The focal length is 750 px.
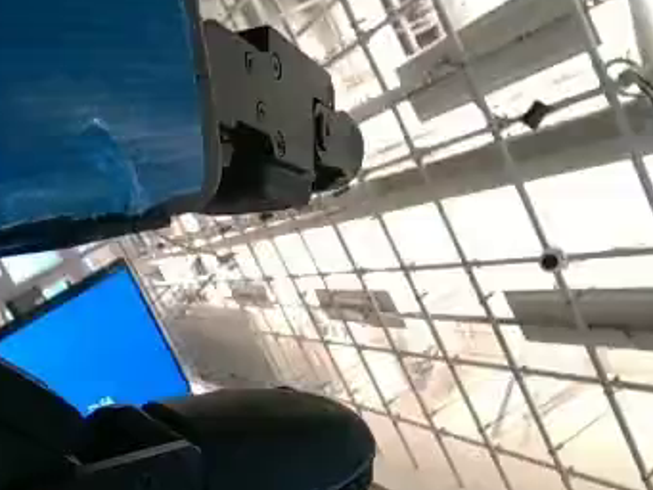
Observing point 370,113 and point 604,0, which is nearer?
point 604,0

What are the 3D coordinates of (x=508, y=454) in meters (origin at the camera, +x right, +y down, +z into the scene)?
(0.998, 1.163, 4.230)

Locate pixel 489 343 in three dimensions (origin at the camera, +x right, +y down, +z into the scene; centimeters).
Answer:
(86.7, 54.0, 418.5)

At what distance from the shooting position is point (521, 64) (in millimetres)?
3057

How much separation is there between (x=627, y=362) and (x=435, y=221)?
1.174 metres

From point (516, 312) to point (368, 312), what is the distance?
1.279 meters

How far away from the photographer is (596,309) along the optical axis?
343.2cm

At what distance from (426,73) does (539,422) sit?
73.11 inches

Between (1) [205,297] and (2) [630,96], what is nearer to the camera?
(2) [630,96]

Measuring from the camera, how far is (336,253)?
508.1 centimetres

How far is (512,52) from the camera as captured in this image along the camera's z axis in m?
3.071

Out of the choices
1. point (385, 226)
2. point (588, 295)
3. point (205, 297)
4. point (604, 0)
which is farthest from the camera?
point (205, 297)

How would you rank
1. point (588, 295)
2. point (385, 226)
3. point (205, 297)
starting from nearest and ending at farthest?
point (588, 295) < point (385, 226) < point (205, 297)

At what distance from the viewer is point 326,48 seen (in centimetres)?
415.2

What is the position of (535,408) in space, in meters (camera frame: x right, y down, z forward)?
(1.075, 0.858, 4.026)

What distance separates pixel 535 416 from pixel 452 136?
1.534 metres

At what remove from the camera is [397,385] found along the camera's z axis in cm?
509.4

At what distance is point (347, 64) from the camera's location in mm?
4047

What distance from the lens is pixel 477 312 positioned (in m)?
4.163

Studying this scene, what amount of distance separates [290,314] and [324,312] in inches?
15.96

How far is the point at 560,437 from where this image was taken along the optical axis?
4.005 meters

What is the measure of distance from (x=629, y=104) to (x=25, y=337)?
222.2cm
